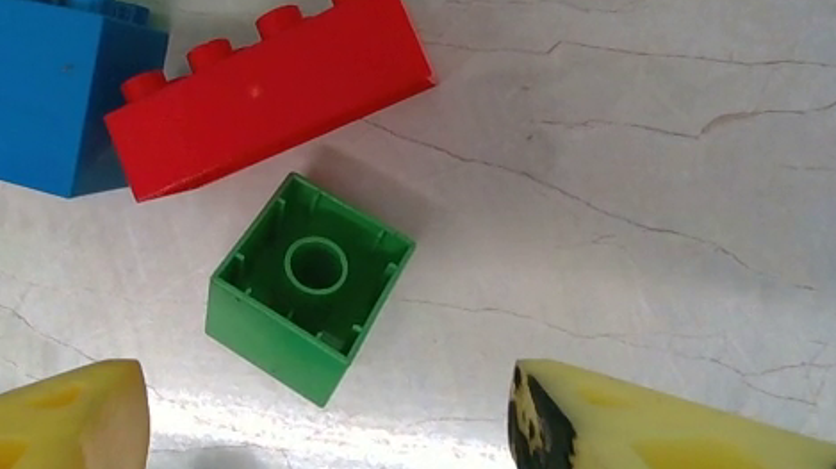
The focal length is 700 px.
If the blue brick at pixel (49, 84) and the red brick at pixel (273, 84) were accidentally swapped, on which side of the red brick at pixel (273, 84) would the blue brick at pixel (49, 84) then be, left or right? right
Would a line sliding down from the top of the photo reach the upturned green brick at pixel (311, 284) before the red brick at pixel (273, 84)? no
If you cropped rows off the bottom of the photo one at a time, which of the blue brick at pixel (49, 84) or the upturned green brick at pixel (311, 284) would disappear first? the upturned green brick
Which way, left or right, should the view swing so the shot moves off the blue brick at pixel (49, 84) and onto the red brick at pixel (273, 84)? right
